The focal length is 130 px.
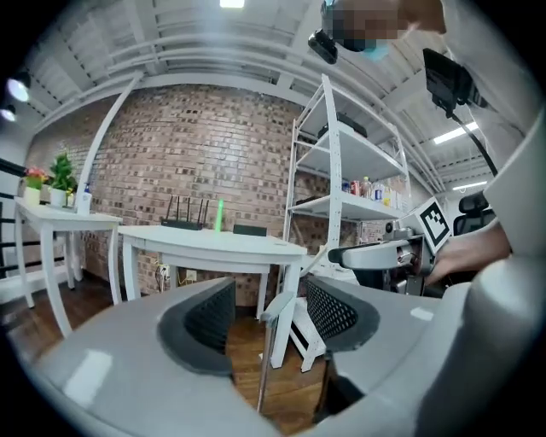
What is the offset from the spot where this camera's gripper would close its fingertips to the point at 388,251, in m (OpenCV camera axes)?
(0.132, -0.011, 0.013)

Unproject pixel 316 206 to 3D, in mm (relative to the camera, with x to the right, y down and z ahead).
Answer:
(275, -68, 808)

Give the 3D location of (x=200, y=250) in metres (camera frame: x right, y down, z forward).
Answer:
(-0.279, 0.129, 0.445)

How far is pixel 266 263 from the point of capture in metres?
0.57

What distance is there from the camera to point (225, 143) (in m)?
1.05

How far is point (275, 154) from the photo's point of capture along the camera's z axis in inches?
46.27

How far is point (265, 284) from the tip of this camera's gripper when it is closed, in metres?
1.02

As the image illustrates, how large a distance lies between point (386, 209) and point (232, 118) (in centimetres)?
152.0

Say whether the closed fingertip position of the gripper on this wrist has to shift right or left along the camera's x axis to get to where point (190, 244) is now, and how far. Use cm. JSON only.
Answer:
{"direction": "left", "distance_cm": 30.2}

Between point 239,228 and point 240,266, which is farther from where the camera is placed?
point 239,228

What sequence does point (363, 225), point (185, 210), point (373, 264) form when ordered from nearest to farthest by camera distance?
point (373, 264) → point (185, 210) → point (363, 225)

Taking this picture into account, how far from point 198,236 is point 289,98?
183.7 cm

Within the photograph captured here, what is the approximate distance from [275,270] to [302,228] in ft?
1.51

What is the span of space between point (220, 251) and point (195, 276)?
71.5 centimetres

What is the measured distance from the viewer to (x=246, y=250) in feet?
1.52

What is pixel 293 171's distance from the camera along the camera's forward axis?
45.50 inches

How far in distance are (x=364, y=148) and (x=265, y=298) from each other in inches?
56.00

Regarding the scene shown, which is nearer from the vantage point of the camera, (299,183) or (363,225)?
(299,183)

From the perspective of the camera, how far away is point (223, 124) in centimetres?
104.7

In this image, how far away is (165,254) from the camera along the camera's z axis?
0.45 metres

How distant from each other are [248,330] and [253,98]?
2.26 metres

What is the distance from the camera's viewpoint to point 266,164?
114.4cm

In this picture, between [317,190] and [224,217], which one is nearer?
[224,217]

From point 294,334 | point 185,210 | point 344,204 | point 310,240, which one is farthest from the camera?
point 310,240

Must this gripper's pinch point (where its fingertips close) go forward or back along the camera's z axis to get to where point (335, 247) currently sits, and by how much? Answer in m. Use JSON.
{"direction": "forward", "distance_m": 0.422}

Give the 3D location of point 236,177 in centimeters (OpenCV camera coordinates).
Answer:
(-31.5, -34.1, 106.2)

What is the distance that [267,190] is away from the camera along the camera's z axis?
1.13 metres
